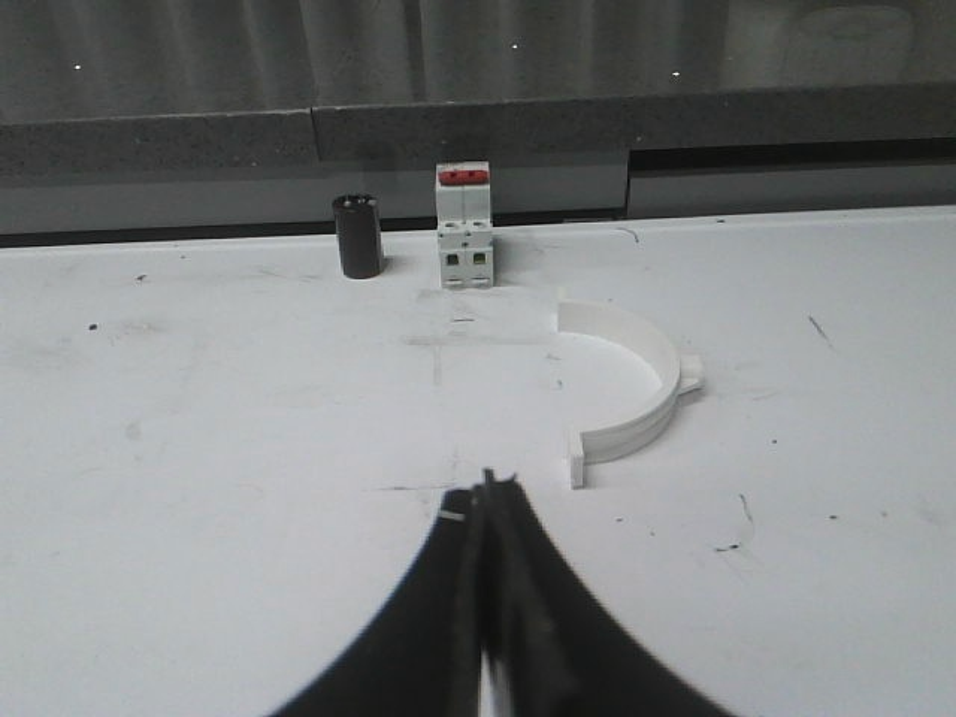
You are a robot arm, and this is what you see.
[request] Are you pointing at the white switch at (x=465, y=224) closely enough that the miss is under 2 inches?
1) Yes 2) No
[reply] 1
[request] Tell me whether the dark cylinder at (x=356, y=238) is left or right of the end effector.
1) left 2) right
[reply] 1
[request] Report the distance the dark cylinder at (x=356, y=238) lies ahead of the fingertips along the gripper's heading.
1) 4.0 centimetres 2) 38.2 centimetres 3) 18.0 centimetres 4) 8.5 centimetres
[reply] 2
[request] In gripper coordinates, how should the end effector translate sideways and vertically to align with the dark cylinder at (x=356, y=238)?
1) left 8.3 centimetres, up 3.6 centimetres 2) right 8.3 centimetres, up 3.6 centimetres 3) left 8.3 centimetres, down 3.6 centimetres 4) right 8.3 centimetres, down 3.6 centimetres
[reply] 3
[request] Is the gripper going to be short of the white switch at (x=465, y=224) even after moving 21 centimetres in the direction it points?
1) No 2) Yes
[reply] 2
